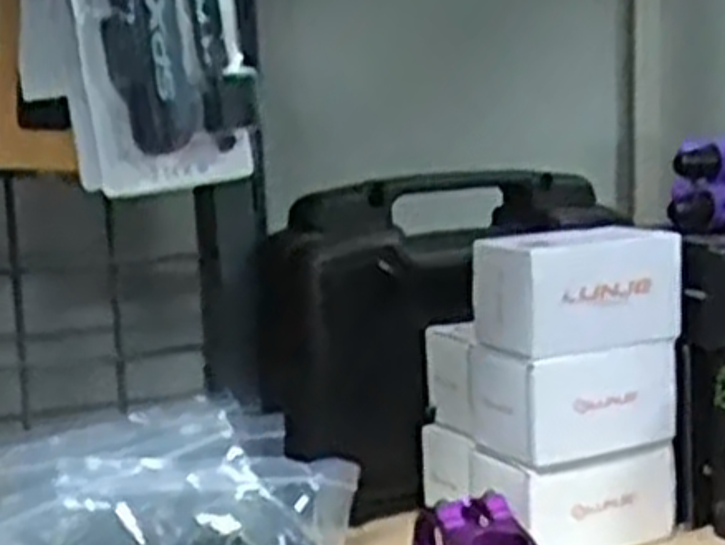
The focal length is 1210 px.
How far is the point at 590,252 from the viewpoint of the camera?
25.08 inches

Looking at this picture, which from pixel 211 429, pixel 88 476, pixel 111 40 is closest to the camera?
pixel 111 40

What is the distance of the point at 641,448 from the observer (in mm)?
665

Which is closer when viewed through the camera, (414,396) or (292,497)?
(292,497)

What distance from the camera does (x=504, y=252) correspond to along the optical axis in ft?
2.09

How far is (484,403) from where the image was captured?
676 millimetres

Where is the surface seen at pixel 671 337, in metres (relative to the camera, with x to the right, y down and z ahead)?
(0.172, 0.036, 0.669)

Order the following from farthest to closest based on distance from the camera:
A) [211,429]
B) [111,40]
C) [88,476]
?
[211,429], [88,476], [111,40]

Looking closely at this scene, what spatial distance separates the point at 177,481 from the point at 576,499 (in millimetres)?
214

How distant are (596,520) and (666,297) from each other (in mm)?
129

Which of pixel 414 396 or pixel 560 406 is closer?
pixel 560 406

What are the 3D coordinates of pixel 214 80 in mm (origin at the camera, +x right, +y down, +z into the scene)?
(-70, -91, 579)

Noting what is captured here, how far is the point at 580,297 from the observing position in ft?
2.09

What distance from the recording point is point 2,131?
1.936 ft

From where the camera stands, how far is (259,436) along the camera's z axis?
70.4 cm

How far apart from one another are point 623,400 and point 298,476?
7.12 inches

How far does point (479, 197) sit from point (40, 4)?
347 millimetres

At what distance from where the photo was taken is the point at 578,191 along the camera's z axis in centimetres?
78.7

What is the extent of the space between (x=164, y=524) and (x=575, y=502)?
22.0 cm

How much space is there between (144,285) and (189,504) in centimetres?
28.2

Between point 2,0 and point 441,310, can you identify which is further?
point 441,310

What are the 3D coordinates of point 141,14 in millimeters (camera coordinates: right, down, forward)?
(-96, -113, 537)

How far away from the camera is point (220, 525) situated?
0.63m
